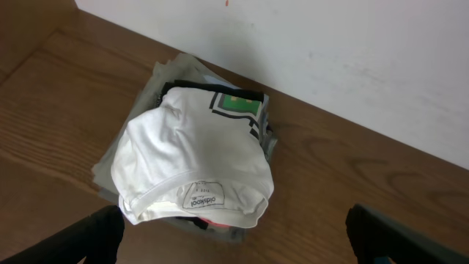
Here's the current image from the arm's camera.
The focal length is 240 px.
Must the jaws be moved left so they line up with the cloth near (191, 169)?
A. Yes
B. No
A
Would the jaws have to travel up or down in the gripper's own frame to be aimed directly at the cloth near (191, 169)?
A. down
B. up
A
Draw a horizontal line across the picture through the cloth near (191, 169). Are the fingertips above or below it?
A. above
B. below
B
